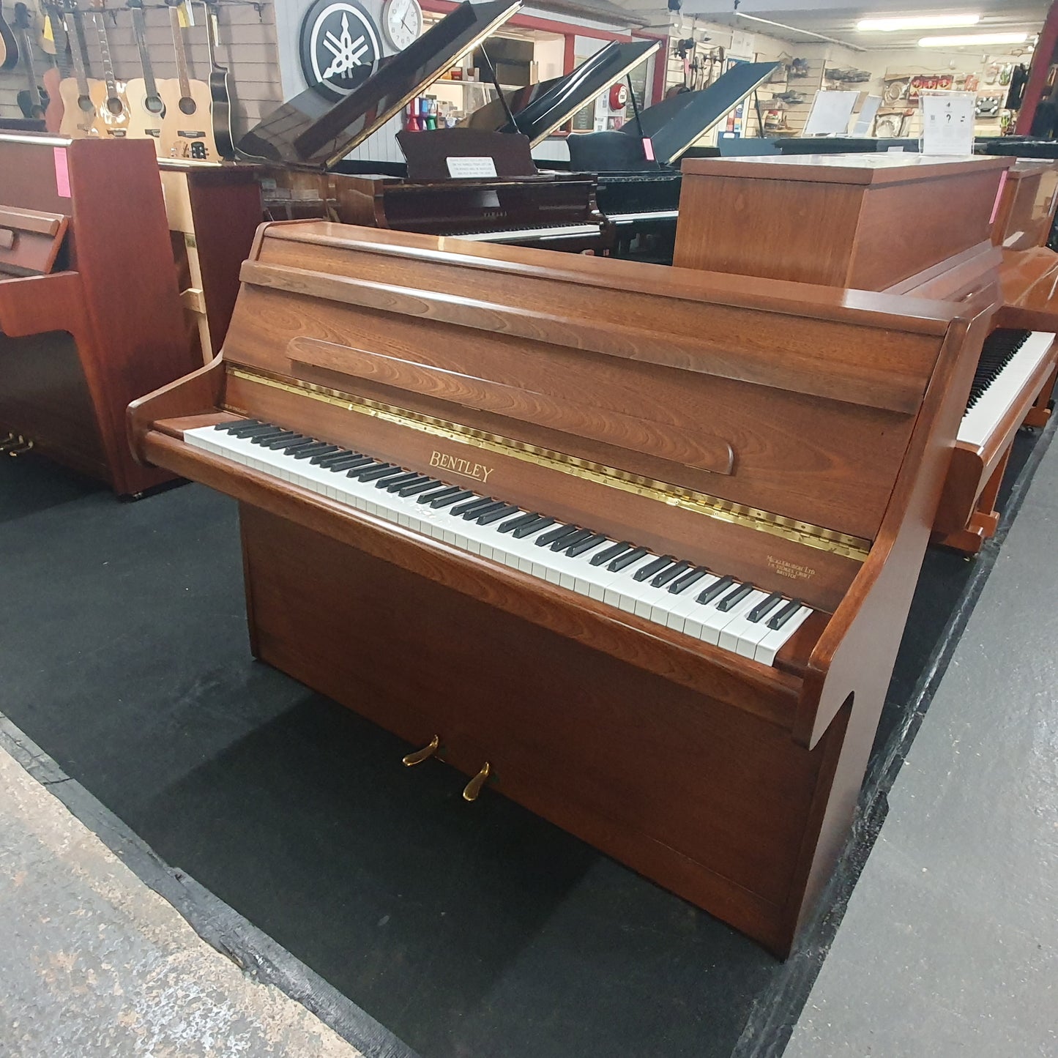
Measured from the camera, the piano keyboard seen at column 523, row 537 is 1970 mm away.
